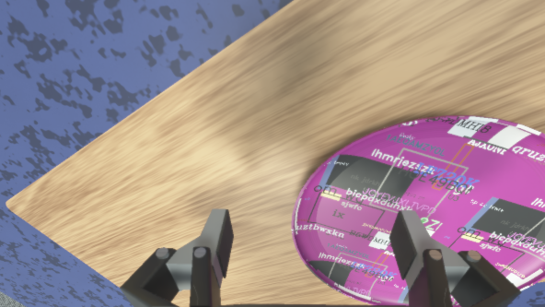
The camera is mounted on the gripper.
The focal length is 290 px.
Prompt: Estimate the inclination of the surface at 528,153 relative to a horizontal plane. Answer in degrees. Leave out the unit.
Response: 18

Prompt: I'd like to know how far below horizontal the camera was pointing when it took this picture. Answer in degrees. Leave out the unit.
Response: 55

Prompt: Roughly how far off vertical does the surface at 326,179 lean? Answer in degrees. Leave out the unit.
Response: 72

